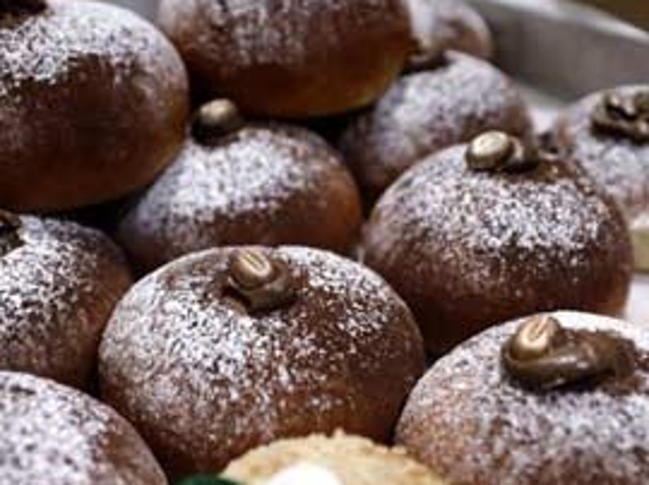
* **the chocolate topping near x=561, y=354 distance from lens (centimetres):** 32.3
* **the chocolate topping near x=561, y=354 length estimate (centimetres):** 3.0
